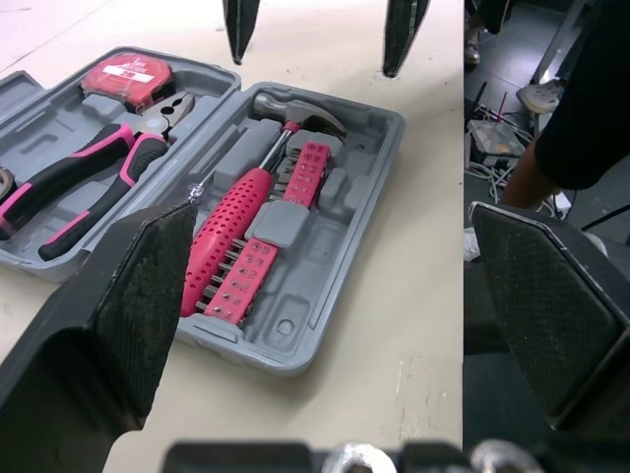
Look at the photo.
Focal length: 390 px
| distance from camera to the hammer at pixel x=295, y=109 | 28cm. |
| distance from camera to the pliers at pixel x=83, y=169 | 23cm. |
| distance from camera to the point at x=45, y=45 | 38cm. |
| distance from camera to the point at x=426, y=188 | 25cm. |
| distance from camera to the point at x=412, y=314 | 19cm. |
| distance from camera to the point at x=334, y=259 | 20cm. |
